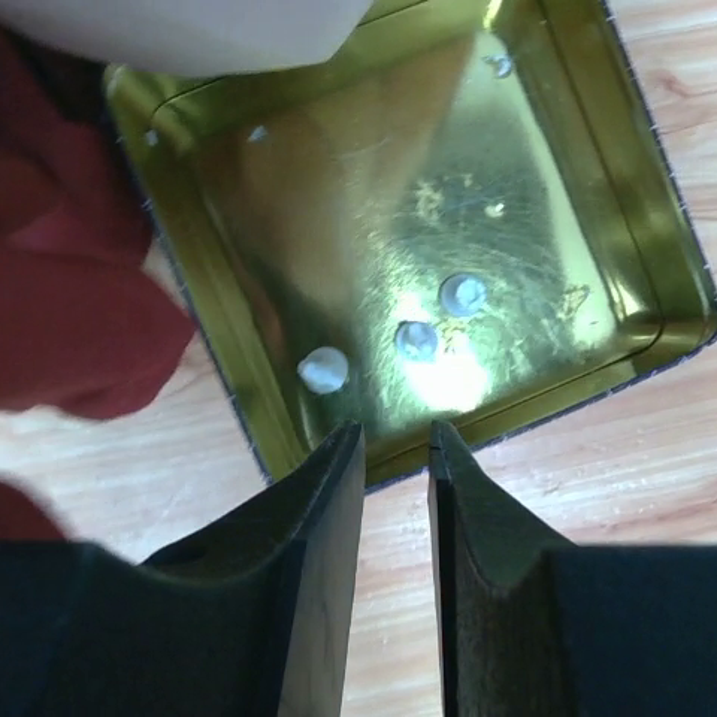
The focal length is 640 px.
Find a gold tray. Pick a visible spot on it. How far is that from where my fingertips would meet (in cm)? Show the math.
Where the fingertips would meet: pixel (395, 439), depth: about 14.9 cm
Gold tray: pixel (386, 171), depth: about 26.5 cm
Ahead = object depth - fingertip depth = 26.5 - 14.9 = 11.6 cm
Right of the fingertips: about -0.9 cm
Down from the fingertips: about -9.5 cm
Total distance = sqrt(ahead^2 + right^2 + down^2) = sqrt(11.6^2 + (-0.9)^2 + (-9.5)^2) = 15.0 cm
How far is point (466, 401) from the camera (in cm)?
27.0
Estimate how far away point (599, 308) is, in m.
0.273
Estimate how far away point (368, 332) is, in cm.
26.6
